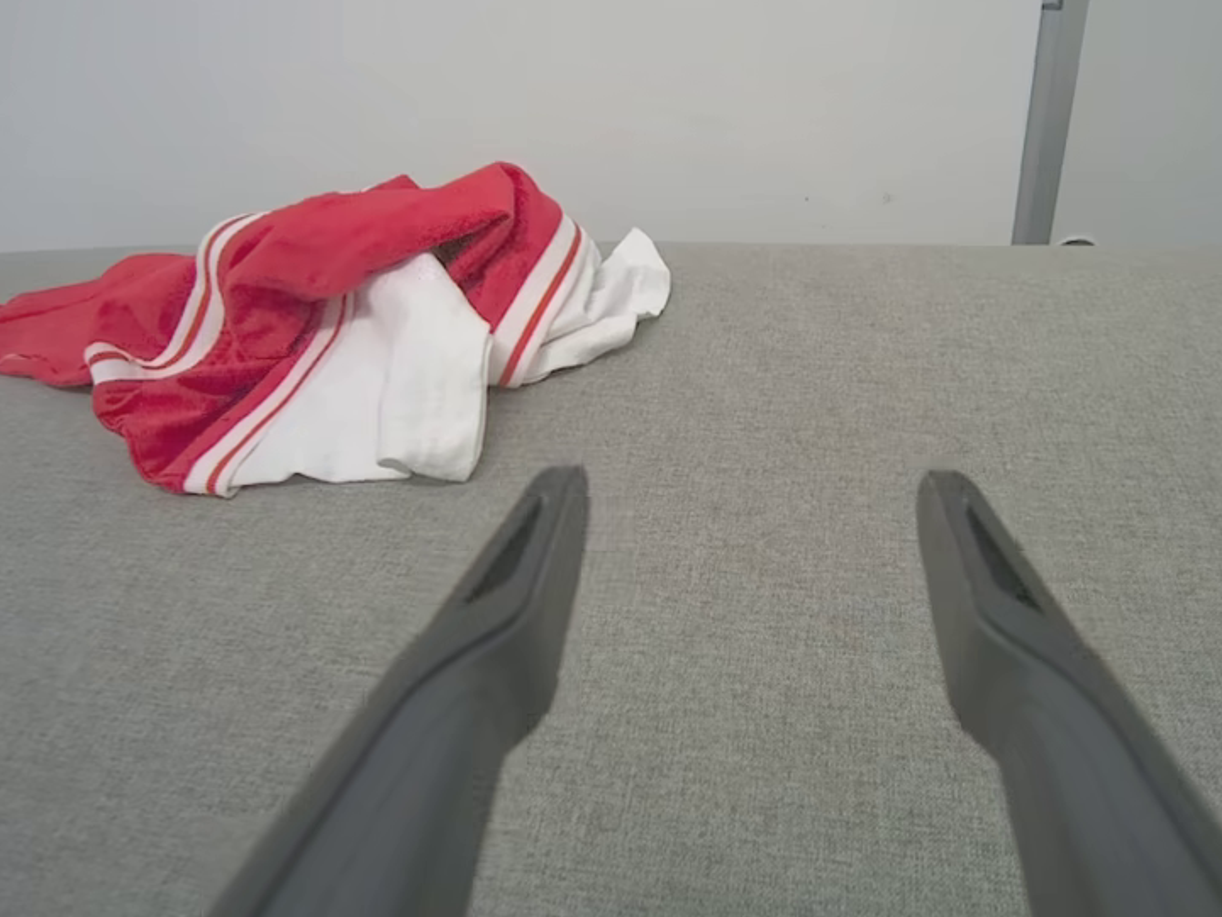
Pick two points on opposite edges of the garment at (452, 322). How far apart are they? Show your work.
Real size ≈ 23.4 cm
Endpoints: (93, 404), (669, 274)
Size in the image = sqrt((669 - 93)^2 + (404 - 274)^2) = 590 px
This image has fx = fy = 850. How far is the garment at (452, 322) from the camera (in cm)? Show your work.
Distance from the camera = focal length * real size / size in the image = 850 * 23.4 / 590 = 33.7 cm
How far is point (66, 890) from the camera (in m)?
0.19
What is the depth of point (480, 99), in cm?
66.7
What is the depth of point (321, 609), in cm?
25.2
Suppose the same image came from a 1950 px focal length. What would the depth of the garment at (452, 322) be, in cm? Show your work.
Distance from the camera = focal length * real size / size in the image = 1950 * 23.4 / 590 = 77.3 cm
